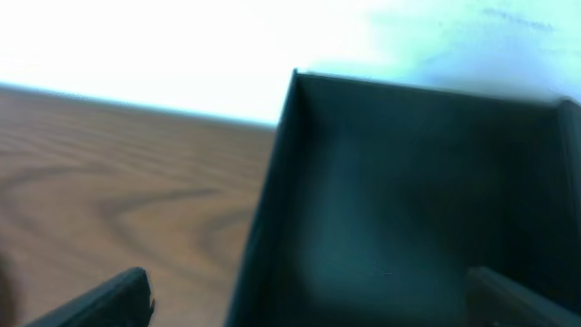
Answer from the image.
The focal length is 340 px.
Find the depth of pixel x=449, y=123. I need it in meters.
Roughly 0.268 meters from the viewpoint.

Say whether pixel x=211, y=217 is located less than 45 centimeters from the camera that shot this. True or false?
True.

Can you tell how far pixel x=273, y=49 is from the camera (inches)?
I'd say 13.5 inches.

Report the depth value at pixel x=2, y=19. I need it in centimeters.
Its depth is about 39.2 centimeters.

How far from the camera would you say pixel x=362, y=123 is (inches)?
Somewhere near 11.5 inches.

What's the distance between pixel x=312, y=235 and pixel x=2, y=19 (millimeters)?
The distance is about 424 millimeters.

